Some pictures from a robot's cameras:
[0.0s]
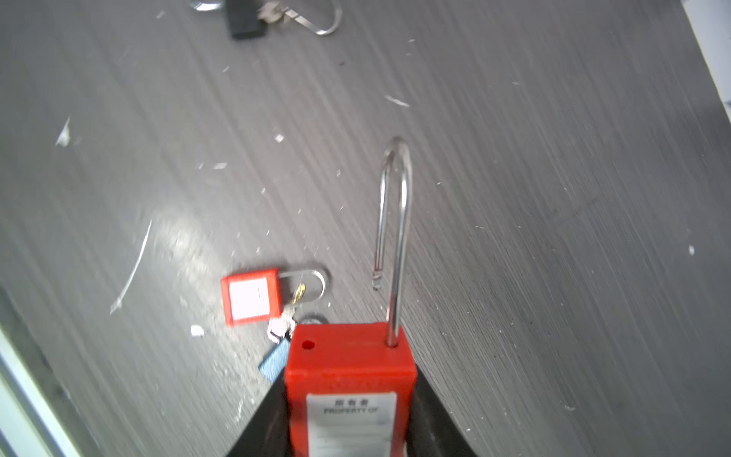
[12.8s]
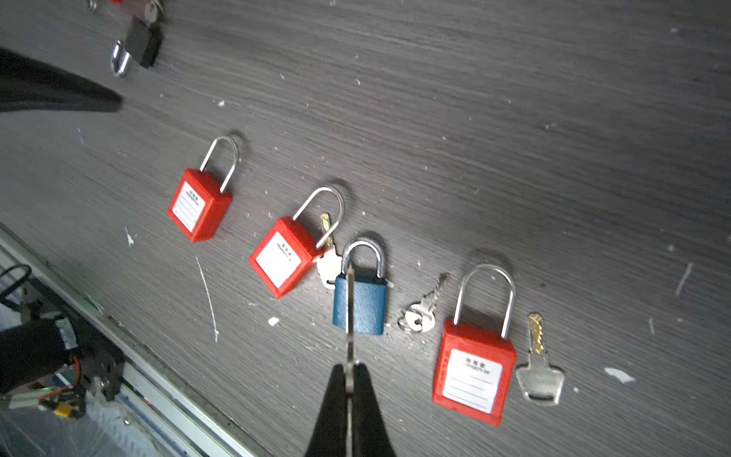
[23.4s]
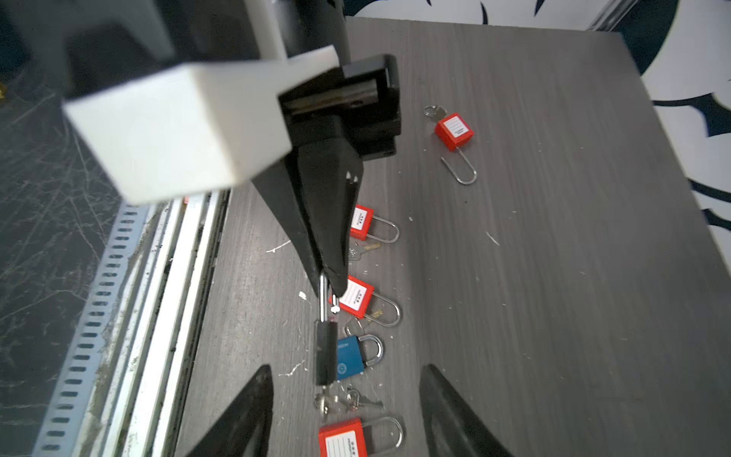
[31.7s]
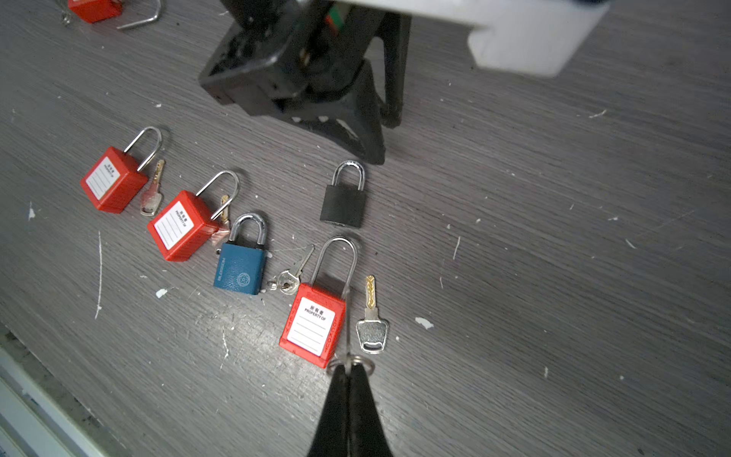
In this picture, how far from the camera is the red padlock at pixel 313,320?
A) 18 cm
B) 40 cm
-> A
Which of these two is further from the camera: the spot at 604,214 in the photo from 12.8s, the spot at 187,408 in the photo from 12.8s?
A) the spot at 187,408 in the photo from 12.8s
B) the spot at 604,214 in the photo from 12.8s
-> A
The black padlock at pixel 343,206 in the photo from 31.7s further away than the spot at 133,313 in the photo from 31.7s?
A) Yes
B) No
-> B
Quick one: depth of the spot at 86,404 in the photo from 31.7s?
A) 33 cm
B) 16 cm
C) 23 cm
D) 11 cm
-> C
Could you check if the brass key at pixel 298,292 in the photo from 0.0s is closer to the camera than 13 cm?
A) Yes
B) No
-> B
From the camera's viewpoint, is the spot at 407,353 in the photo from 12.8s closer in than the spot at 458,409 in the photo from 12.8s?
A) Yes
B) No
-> B
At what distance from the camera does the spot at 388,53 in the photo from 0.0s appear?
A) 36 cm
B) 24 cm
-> B
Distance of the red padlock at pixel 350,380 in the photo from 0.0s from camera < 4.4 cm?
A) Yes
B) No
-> B
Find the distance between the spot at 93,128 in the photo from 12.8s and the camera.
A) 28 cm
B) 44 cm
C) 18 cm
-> A
